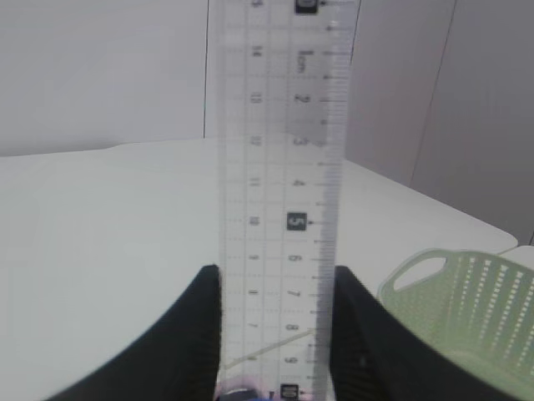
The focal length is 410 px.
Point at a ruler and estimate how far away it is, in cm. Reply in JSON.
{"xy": [284, 56], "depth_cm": 9.7}
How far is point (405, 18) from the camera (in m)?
1.041
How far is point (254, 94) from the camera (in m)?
0.099
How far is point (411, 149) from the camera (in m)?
1.252
